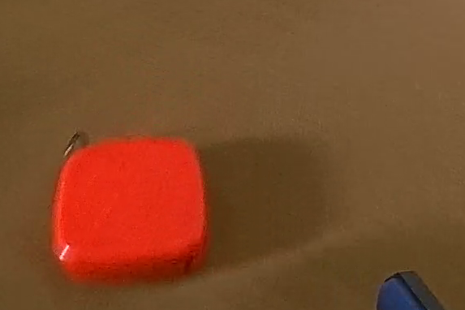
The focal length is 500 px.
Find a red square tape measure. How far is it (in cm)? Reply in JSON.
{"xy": [131, 209], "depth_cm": 14.7}
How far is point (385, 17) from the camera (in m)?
0.223
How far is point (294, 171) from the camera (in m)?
0.169
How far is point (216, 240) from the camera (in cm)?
15.4
